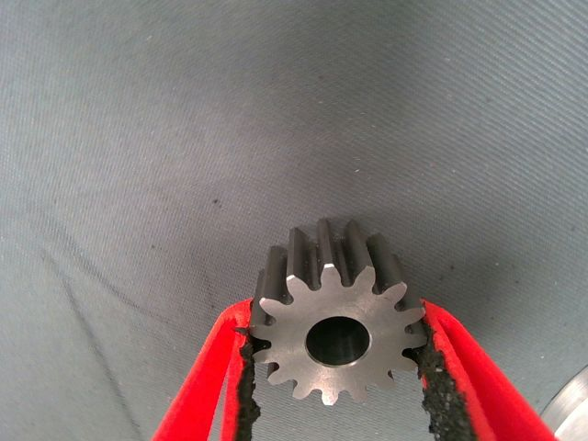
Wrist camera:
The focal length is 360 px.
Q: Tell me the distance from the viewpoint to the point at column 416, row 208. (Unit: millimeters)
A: 100 millimeters
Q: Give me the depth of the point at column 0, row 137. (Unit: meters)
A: 0.090 meters
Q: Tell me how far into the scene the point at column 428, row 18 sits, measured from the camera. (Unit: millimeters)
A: 82 millimeters
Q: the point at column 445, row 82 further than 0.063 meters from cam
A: yes
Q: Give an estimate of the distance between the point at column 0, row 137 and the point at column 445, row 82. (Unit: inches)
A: 4.4 inches
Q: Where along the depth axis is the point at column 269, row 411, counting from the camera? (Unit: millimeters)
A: 134 millimeters
